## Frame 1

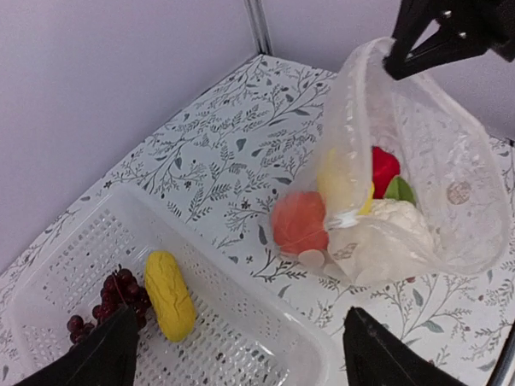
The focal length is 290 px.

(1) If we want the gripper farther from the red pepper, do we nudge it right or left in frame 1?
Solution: left
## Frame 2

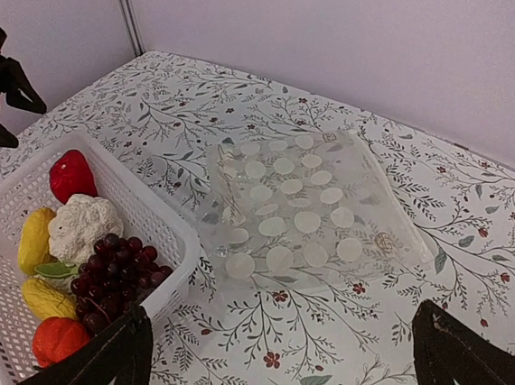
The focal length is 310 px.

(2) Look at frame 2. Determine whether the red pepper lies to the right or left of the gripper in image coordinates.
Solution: left
